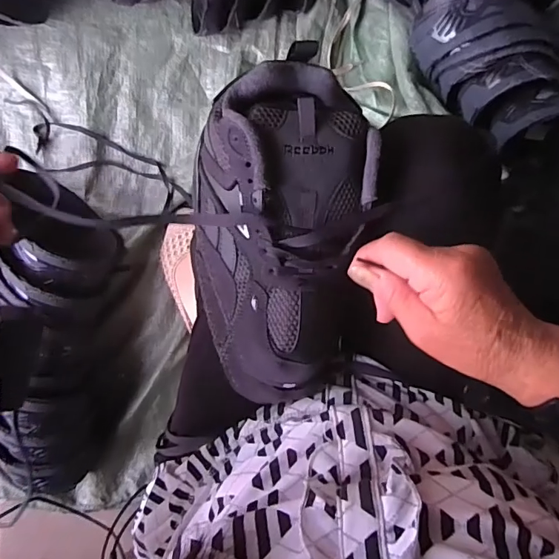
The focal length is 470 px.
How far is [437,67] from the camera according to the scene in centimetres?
66.1

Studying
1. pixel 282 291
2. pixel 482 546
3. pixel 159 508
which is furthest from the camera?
pixel 159 508

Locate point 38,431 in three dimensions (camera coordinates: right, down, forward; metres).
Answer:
(-0.339, 0.213, 0.653)

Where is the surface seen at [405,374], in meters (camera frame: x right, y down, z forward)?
(0.103, 0.077, 0.381)

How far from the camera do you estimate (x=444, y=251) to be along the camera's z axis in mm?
275

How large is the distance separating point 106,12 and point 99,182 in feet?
0.869

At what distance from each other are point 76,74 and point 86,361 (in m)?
0.456

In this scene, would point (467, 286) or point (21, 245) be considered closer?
point (467, 286)

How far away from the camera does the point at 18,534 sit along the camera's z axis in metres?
0.832

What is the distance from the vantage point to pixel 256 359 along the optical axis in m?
0.341

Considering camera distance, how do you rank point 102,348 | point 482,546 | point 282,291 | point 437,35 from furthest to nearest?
point 102,348 > point 437,35 > point 282,291 > point 482,546

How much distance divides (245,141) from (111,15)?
0.603m

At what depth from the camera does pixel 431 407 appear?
0.371 metres

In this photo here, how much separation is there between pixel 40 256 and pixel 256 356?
1.434ft

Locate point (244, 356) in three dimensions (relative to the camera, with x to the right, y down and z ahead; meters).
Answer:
(-0.026, 0.057, 0.348)

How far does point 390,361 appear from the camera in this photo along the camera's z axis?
0.388m

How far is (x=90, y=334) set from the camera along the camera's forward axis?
722 millimetres

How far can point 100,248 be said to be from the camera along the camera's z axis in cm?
69.8

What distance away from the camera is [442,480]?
25.9 cm

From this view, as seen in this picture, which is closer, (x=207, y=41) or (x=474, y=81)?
(x=474, y=81)

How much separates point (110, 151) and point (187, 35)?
8.69 inches

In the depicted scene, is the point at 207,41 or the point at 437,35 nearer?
the point at 437,35

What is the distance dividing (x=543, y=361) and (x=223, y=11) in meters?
0.640
